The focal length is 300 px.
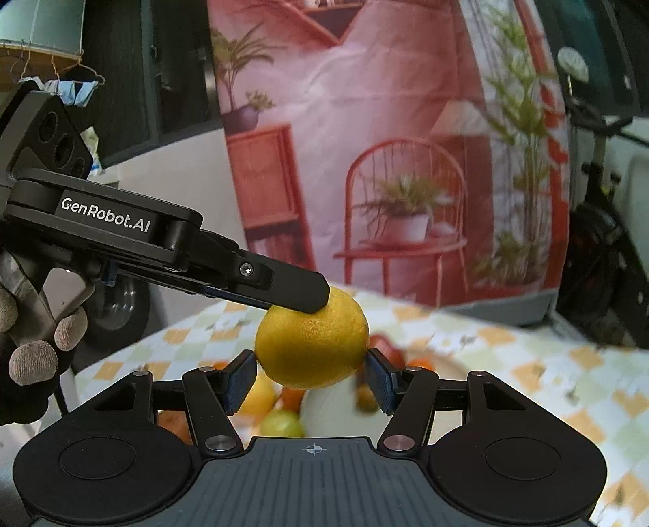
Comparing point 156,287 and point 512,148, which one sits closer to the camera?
point 512,148

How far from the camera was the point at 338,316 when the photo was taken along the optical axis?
0.425 ft

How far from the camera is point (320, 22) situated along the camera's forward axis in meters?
0.680

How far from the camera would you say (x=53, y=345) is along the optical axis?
0.339 ft

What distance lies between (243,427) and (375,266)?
2.499 ft

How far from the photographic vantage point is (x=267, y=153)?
0.856 meters

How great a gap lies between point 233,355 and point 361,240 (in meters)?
0.622

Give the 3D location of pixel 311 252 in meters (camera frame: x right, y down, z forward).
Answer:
(0.004, -0.100, 0.973)

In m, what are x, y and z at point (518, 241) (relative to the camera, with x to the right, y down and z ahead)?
(0.766, -0.153, 0.916)

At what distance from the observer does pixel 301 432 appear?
27.2cm

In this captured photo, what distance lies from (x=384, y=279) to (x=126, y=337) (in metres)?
1.043

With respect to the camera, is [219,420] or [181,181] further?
[181,181]

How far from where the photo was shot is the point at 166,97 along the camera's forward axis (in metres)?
1.182

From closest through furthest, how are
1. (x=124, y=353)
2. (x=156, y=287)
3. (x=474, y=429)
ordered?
1. (x=474, y=429)
2. (x=124, y=353)
3. (x=156, y=287)

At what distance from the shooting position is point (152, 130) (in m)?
1.209

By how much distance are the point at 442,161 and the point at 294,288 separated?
919 millimetres

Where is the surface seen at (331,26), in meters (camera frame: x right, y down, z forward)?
(0.065, -0.796, 0.683)

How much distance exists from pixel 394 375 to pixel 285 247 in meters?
0.886

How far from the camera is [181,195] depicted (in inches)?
47.87

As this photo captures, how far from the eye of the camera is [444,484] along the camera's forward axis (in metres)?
0.041

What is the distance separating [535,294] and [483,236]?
0.382 meters

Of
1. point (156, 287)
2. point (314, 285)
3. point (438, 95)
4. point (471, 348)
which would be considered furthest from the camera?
point (156, 287)

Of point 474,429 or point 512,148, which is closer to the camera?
point 474,429
